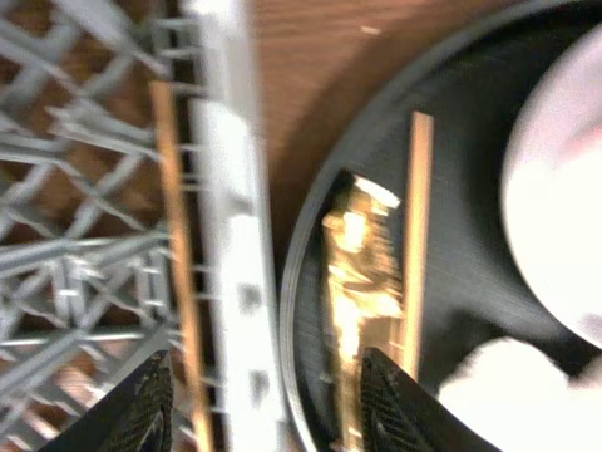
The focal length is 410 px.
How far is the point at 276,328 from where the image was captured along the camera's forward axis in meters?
0.220

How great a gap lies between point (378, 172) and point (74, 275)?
18.3 cm

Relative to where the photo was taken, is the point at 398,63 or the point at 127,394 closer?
the point at 127,394

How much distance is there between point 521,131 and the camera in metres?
0.218

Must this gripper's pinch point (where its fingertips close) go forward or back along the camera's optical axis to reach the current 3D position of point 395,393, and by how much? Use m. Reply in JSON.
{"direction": "back", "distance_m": 0.022}

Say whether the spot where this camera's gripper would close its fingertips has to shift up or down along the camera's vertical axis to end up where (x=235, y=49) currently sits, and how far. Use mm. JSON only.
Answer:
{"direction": "up", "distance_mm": 111}

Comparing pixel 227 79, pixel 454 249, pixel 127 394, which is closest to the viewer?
pixel 127 394

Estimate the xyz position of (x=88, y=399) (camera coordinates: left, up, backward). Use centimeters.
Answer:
(13.4, -10.9, -24.5)

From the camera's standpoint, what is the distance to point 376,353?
0.090m

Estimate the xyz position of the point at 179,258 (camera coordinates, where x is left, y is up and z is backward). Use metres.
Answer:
(0.065, -0.017, -0.214)

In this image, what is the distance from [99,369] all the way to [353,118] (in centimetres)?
21.6

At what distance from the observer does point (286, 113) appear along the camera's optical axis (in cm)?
23.4

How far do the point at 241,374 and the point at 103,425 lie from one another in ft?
0.285

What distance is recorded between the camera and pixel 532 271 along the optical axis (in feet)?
0.723

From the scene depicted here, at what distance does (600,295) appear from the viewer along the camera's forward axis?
0.240 metres

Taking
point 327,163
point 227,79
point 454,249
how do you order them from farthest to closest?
point 454,249 > point 327,163 > point 227,79

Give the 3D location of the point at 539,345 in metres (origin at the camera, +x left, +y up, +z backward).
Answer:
(-0.138, -0.069, -0.245)

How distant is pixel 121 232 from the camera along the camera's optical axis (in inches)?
9.04

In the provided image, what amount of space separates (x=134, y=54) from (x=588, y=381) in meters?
0.301

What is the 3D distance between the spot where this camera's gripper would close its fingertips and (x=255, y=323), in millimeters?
88

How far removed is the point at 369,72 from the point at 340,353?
0.160m

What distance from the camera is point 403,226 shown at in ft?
0.777

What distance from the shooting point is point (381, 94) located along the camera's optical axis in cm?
21.5

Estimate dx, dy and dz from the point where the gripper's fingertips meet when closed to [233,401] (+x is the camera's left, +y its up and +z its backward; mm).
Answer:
(15, -28, -48)

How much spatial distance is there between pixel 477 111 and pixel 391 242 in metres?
0.087

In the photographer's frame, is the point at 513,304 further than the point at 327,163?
Yes
